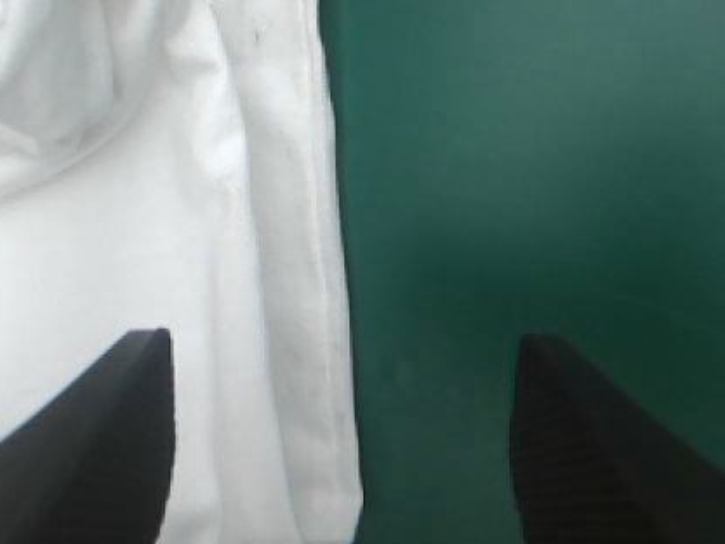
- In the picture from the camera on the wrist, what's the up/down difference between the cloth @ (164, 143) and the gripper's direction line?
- 0.004 meters up in the tool frame.
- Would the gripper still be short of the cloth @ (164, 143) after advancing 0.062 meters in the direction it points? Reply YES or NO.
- YES
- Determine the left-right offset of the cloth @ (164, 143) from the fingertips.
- 0.044 meters left.
